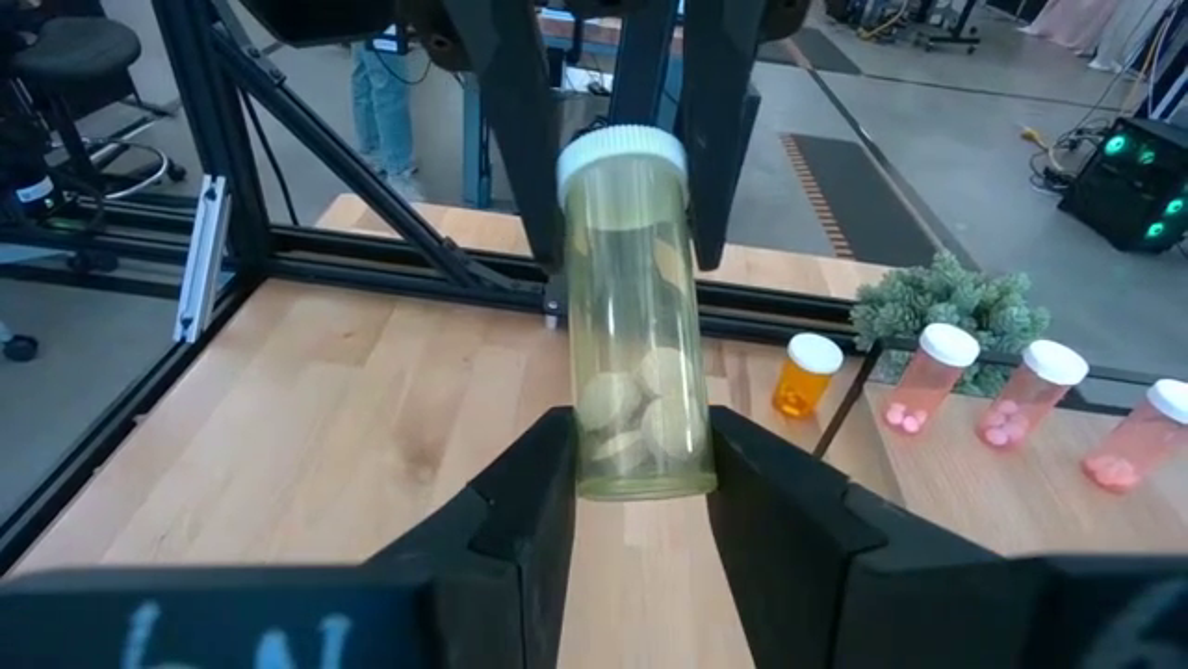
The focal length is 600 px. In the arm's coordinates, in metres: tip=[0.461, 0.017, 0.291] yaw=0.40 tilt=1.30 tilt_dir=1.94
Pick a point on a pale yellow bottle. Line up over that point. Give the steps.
Pale yellow bottle: pixel (645, 454)
Where the gripper would land: (651, 431)
Gap right in the image: about -0.003 m
Gap up in the image: about -0.015 m
Image right, in the arm's axes = (cos(yaw), sin(yaw)) = (cos(0.40), sin(0.40)) = (0.921, 0.389)
Image up, in the arm's axes = (-sin(yaw), cos(yaw)) = (-0.389, 0.921)
Move = gap right * image right + gap up * image up = -0.003 * (0.921, 0.389) + (-0.015) * (-0.389, 0.921) = (0.003, -0.015) m
New position = tip + move = (0.461, 0.017) + (0.003, -0.015) = (0.464, 0.002) m
Length of the move = sqrt(0.003^2 + (-0.015)^2) = 0.015 m
Lined up before moving (within 0.02 m)? 0.015 < 0.02, so yes
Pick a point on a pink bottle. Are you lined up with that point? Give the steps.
Pink bottle: pixel (1148, 435)
Where the gripper would land: (651, 431)
Gap right in the image: about 0.284 m
Gap up in the image: about 0.134 m
Image right, in the arm's axes = (cos(yaw), sin(yaw)) = (cos(0.40), sin(0.40)) = (0.921, 0.389)
Image up, in the arm's axes = (-sin(yaw), cos(yaw)) = (-0.389, 0.921)
Move = gap right * image right + gap up * image up = 0.284 * (0.921, 0.389) + 0.134 * (-0.389, 0.921) = (0.209, 0.234) m
New position = tip + move = (0.461, 0.017) + (0.209, 0.234) = (0.670, 0.251) m
Length of the move = sqrt(0.209^2 + 0.234^2) = 0.314 m
Lined up (within 0.02 m)? 0.314 >= 0.02, so no
